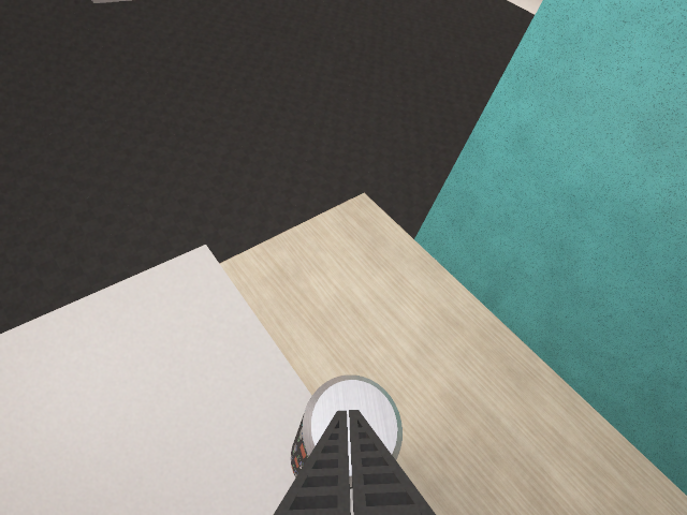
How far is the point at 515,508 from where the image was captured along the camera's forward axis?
0.944 feet

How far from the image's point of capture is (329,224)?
1.422ft

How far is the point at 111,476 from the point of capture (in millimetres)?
254

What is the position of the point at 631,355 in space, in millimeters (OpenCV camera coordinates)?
(475, 162, 572)

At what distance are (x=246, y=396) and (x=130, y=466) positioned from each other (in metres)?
0.093

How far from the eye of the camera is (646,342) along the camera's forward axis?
54.4cm

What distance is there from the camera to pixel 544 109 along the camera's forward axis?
1.661 feet

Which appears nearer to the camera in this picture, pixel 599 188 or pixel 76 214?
pixel 599 188

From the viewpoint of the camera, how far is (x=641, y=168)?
45.2 cm

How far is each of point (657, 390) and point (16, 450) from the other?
81.6cm

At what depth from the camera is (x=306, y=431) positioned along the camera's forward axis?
174 mm

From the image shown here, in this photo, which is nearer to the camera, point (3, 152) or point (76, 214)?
point (76, 214)

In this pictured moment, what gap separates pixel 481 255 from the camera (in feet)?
2.350

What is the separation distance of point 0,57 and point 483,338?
8.626ft

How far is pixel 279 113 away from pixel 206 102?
0.387m

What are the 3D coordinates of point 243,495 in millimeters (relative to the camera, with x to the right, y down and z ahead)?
(-75, 179, 261)

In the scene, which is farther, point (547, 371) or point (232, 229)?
point (232, 229)
